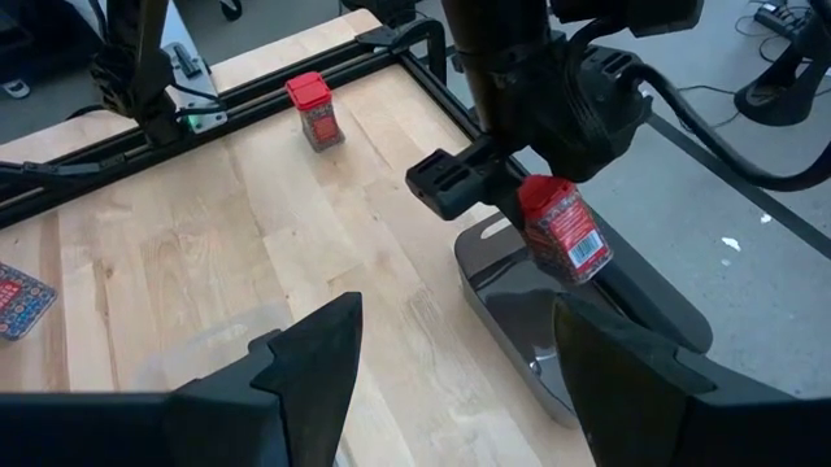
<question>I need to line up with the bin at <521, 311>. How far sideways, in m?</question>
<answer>0.097 meters right.</answer>
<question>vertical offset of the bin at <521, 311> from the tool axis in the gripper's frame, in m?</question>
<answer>0.171 meters down.</answer>
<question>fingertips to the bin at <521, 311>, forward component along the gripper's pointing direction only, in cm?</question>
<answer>28.0 centimeters.</answer>
